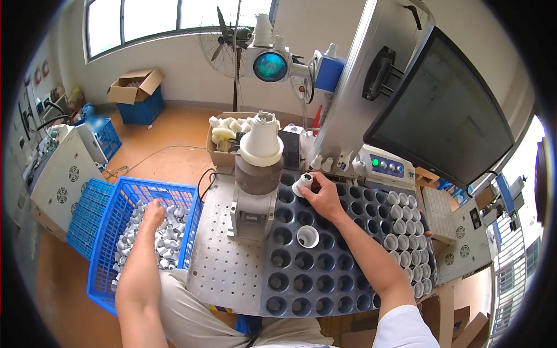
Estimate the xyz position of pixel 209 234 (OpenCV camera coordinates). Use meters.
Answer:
(-0.172, 0.132, 0.412)

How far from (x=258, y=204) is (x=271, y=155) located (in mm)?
114

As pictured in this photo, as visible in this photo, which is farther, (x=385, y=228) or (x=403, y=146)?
(x=385, y=228)

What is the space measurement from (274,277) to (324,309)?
0.14 meters

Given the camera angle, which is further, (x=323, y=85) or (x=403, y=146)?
(x=323, y=85)

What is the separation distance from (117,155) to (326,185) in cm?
212.0

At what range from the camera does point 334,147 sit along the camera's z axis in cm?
51.7

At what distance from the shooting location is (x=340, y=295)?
0.32 m

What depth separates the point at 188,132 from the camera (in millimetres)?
1763

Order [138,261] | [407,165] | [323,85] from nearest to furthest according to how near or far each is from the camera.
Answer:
[138,261] < [323,85] < [407,165]

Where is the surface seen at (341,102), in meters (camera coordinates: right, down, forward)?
(0.156, -0.196, 0.389)

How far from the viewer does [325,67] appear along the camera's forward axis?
15.76 inches

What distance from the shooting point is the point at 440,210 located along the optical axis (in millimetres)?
1098

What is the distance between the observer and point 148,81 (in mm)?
1333

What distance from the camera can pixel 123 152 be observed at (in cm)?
140.0

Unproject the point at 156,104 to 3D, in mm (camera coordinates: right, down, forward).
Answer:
(-1527, -975, 1696)

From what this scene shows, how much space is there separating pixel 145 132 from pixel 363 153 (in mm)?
2254

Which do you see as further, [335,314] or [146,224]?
[146,224]

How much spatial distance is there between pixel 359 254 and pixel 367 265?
35mm

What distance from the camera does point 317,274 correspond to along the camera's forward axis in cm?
34.3

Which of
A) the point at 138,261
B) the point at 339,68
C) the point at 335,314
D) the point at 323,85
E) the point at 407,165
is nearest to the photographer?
the point at 138,261

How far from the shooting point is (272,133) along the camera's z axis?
229 millimetres

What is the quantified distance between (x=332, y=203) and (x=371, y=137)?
0.580 ft
